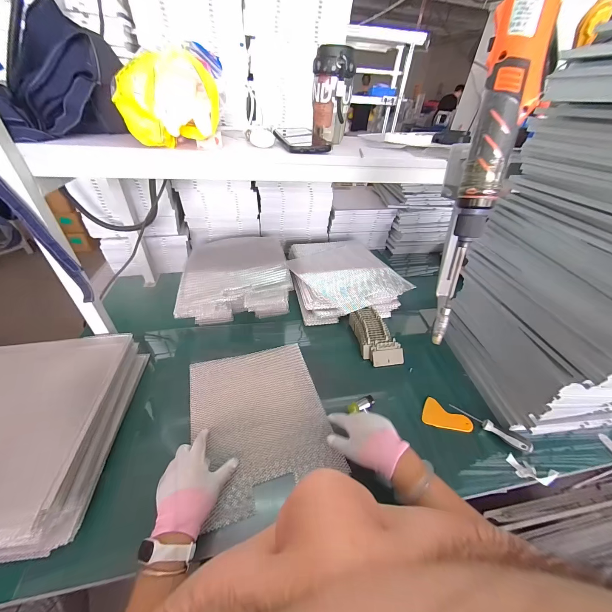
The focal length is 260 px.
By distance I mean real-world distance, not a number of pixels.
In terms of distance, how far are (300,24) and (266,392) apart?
959 millimetres

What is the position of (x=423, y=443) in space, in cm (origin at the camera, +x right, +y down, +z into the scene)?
(36.9, 43.2, 81.3)

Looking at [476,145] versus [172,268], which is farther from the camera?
[172,268]

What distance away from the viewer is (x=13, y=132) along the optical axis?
0.383 metres

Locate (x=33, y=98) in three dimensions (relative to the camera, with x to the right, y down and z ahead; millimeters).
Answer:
(-434, -330, 411)

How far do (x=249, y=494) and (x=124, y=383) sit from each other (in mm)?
345

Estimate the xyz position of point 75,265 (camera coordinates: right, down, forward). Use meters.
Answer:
(-0.438, -0.077, 0.491)

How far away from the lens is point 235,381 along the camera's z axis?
0.627 metres

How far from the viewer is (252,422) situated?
0.553 metres

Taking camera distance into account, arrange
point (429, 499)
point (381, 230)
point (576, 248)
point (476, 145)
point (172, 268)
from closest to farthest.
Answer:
point (476, 145)
point (429, 499)
point (576, 248)
point (172, 268)
point (381, 230)

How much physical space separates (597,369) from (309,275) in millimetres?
630

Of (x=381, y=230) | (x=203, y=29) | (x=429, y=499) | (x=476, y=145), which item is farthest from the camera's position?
(x=381, y=230)

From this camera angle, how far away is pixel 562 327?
16.71 inches

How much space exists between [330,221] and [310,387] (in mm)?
713

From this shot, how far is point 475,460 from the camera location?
0.652 metres

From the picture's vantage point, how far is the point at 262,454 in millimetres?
501

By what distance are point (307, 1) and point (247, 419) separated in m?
1.036

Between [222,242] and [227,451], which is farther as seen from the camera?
[222,242]

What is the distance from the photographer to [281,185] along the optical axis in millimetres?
932

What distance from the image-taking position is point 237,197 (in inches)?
35.62

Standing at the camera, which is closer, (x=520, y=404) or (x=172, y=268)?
(x=520, y=404)

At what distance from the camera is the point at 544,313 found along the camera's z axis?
45.5 centimetres

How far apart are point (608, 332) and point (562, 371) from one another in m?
0.101
